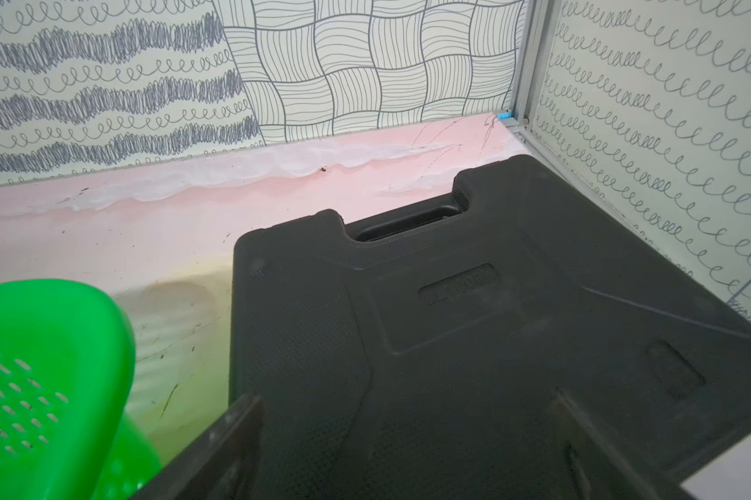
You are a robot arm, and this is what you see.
Give the along-axis distance from the fingertip plane to the black plastic tool case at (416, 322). Reply in plain English.
Answer:
That'd be 47 millimetres.
